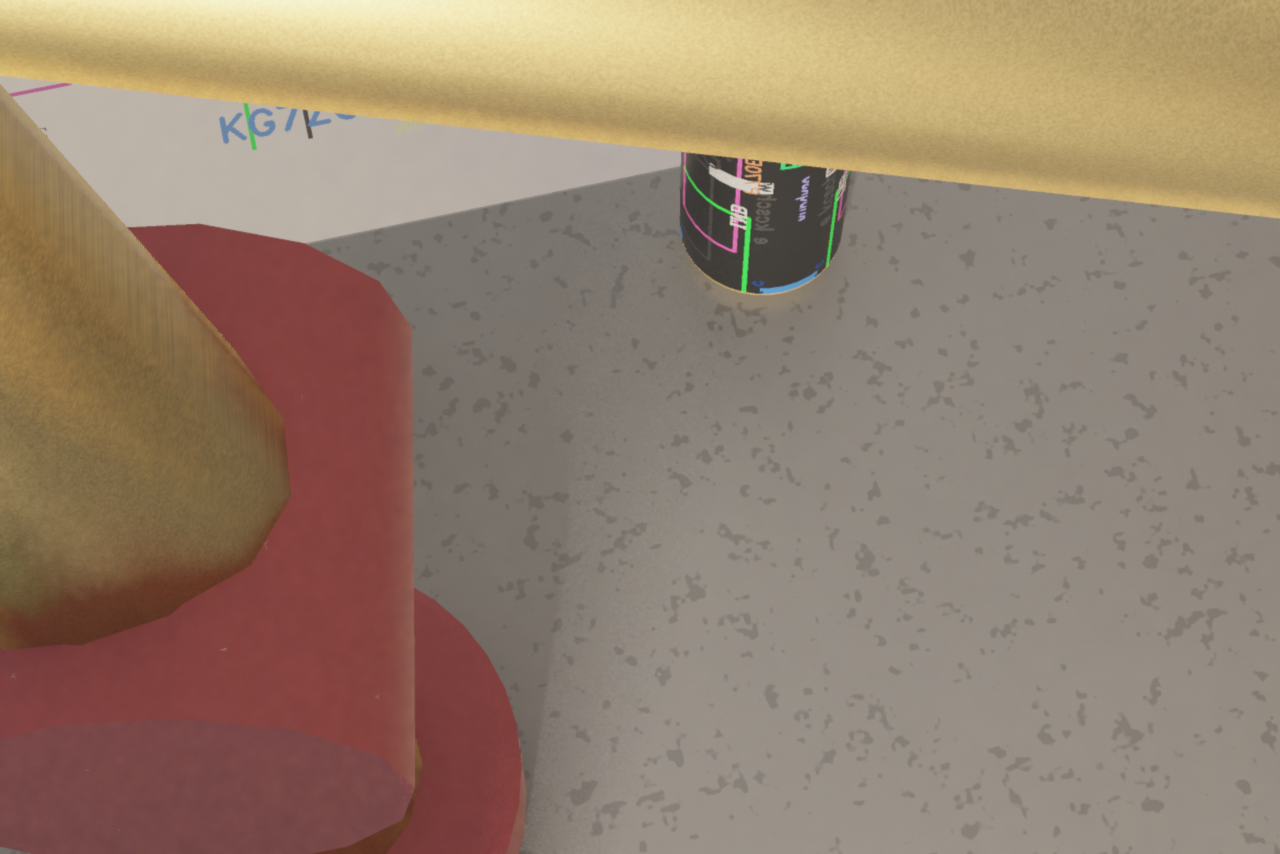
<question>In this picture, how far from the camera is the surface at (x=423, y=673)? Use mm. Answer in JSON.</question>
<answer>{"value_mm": 644}</answer>
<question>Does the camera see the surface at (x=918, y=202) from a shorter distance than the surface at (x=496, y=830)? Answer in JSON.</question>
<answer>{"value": false}</answer>
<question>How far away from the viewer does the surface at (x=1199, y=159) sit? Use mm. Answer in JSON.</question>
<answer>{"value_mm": 305}</answer>
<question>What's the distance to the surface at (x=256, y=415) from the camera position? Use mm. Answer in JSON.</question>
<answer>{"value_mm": 450}</answer>
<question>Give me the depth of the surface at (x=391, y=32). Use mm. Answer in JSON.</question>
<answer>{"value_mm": 271}</answer>
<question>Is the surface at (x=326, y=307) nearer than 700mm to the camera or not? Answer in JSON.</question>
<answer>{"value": true}</answer>
